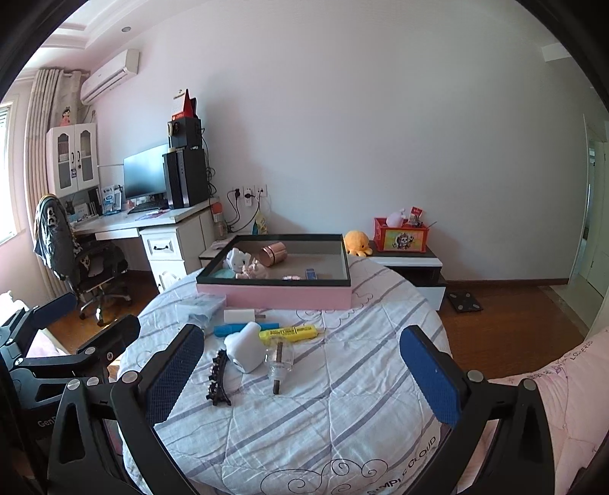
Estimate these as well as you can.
Looking through the camera, point (x=346, y=75) is about 115.9 centimeters away.
The camera's distance to point (x=273, y=251) is greater than its distance to point (x=373, y=322) by 17.8 centimeters.
Relative to the camera, point (x=146, y=183) sits at a depth of 144.1 centimeters.
In camera coordinates, point (x=277, y=170) has a depth of 147.2 centimeters.
